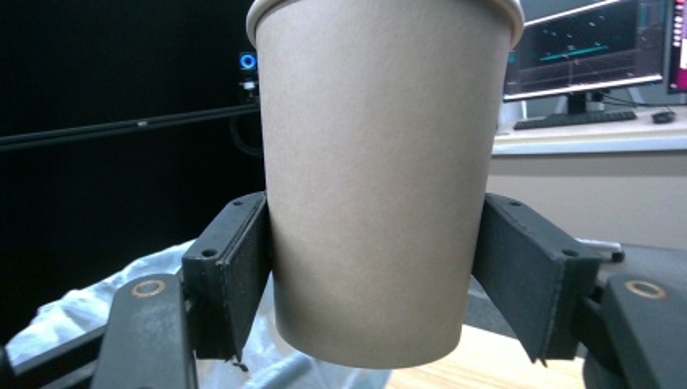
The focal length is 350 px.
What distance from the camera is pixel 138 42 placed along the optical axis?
4.079 feet

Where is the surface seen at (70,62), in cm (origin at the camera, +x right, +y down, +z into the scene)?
(-85.7, -42.0, 110.2)

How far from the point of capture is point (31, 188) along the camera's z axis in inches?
41.41

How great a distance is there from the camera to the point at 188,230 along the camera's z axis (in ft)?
4.700

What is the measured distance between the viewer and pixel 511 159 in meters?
1.436

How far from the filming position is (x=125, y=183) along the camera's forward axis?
1.244m

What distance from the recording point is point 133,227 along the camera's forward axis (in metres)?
1.277

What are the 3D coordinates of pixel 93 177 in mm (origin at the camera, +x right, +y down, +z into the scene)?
(-833, -60, 1169)

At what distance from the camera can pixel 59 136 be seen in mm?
1083

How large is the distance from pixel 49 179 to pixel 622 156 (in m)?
1.872

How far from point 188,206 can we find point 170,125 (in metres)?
0.326

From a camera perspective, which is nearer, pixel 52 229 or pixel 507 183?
pixel 52 229

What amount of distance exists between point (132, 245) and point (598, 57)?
1.991 meters

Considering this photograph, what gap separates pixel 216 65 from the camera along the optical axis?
1464 millimetres

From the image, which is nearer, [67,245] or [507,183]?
[67,245]

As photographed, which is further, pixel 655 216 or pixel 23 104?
pixel 655 216

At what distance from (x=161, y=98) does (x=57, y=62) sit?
0.311 meters
